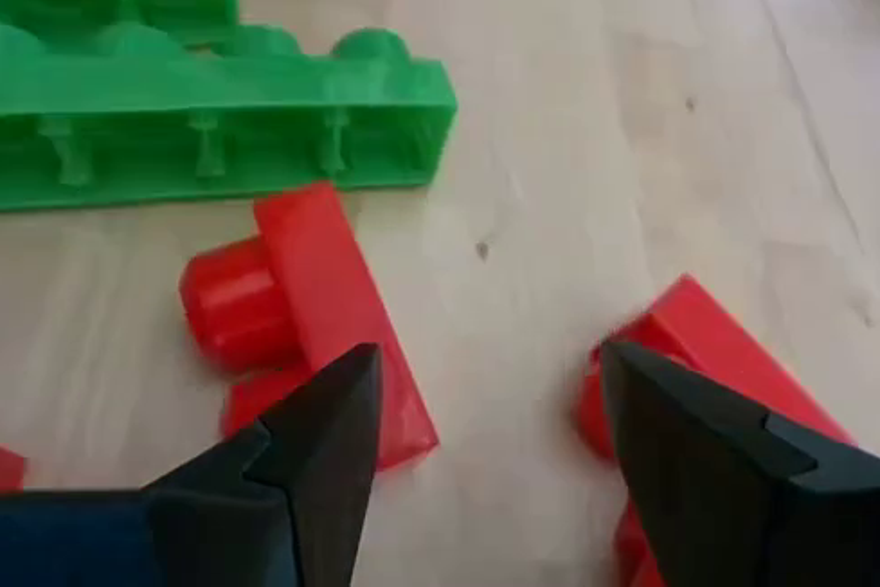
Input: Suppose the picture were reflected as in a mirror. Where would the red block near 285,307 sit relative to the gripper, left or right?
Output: right
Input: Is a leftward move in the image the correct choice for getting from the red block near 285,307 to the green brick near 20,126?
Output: yes
